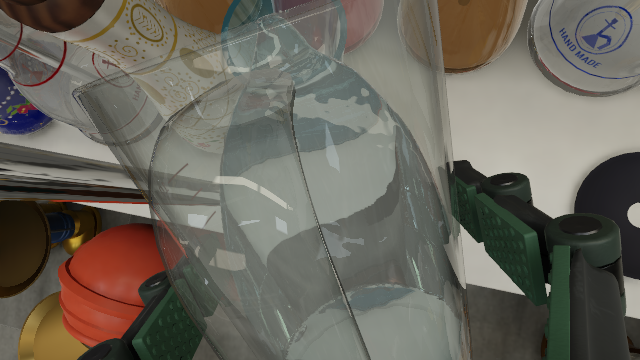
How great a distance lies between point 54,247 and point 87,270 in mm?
1018

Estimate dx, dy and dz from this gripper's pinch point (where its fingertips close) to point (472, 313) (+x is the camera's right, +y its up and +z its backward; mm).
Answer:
(489, -408, -1032)

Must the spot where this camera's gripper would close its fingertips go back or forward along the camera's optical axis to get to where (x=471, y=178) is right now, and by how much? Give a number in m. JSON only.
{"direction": "back", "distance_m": 0.025}

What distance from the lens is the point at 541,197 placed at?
456 mm

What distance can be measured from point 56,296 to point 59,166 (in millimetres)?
819

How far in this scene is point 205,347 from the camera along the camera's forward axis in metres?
1.312

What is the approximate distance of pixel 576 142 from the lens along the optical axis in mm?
456

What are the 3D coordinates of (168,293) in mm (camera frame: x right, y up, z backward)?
(-55, -41, -135)

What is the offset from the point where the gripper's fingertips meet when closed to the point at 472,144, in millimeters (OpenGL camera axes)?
(189, 69, -304)

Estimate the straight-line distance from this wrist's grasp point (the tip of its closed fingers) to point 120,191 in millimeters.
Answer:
135

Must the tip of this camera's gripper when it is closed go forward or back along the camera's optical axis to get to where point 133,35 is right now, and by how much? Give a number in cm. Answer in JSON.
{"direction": "forward", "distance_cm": 10.9}

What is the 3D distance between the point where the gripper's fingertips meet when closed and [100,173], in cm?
13.2

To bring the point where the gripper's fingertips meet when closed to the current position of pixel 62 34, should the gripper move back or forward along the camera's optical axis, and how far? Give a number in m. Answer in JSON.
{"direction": "forward", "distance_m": 0.073}

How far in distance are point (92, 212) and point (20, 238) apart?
20.66 inches

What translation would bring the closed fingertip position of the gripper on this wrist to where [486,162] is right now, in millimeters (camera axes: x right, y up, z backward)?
(205, 46, -300)

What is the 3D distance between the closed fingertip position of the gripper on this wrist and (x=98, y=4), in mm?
207

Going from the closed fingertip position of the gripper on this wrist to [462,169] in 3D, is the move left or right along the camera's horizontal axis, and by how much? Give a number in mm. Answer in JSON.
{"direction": "right", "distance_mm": 55}

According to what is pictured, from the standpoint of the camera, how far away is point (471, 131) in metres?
0.474

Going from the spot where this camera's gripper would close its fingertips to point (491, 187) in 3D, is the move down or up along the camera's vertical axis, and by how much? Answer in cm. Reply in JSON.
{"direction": "up", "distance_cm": 2.1}

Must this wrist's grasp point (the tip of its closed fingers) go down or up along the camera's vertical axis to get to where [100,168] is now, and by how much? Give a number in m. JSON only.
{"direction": "up", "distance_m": 0.030}
